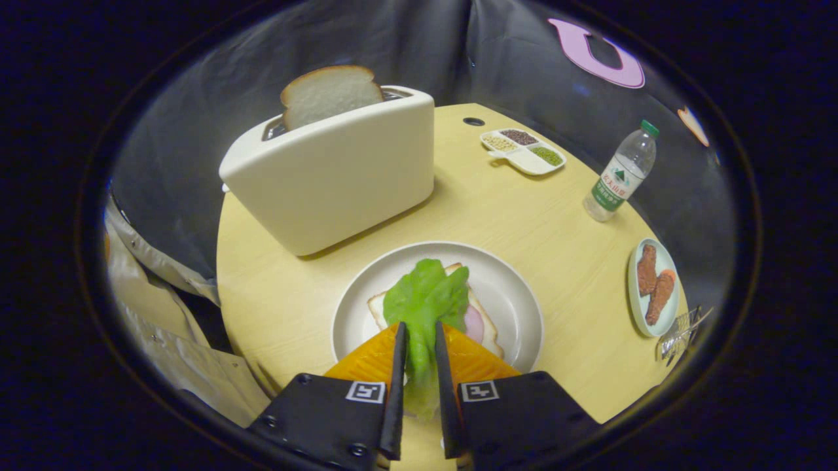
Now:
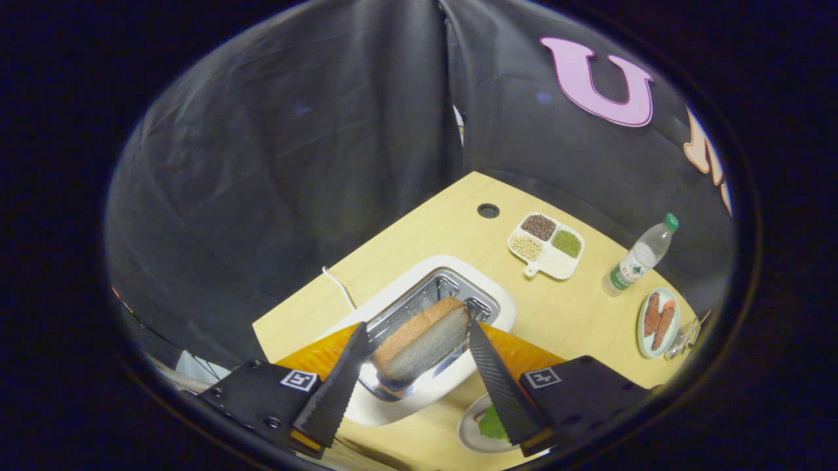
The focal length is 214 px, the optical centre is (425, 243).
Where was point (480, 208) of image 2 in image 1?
[467, 119]
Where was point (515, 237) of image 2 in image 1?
[490, 134]
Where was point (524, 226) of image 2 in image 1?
[502, 132]
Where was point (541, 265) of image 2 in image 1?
[509, 156]
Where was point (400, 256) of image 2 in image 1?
hidden
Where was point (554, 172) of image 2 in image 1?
[551, 110]
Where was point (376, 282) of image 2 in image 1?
hidden
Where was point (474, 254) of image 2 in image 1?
[444, 143]
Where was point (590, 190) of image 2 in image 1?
[585, 130]
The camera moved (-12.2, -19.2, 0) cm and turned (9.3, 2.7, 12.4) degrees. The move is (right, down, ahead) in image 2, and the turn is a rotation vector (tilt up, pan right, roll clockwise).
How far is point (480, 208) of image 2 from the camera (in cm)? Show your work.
In image 1: (467, 119)
Lens distortion: too large to triangulate
Estimated depth ~ 51.7 cm
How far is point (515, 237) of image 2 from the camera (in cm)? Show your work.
In image 1: (490, 134)
Lens distortion: too large to triangulate
Estimated depth ~ 41.7 cm
